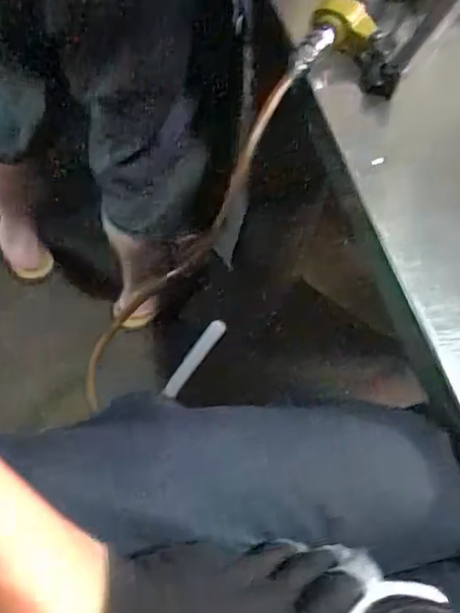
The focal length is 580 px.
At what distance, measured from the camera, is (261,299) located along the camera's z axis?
0.494 meters

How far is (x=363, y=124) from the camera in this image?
0.517 metres

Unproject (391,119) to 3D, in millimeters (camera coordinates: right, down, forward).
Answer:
(137, -159, 508)

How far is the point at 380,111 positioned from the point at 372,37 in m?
0.068

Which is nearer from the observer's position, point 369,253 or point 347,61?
point 369,253

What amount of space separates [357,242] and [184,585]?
0.284m

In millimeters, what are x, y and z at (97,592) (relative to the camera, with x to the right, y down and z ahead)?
(-66, 142, 283)

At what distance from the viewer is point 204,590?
1.022ft

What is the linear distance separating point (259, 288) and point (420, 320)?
0.454ft

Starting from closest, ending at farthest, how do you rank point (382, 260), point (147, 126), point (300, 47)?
point (382, 260), point (300, 47), point (147, 126)

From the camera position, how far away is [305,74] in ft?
1.704

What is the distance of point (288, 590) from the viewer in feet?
1.018

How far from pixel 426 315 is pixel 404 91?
21.1 cm

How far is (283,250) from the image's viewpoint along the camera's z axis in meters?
0.499

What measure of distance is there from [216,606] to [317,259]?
27.6 cm

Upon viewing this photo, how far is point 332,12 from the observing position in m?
0.507

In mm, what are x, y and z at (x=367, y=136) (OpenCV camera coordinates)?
(117, -145, 508)

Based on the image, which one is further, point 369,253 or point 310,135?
point 310,135

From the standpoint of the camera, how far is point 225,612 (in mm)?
302

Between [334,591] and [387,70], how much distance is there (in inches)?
16.40

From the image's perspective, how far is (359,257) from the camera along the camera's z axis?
0.463m

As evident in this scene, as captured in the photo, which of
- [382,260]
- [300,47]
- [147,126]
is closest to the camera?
[382,260]
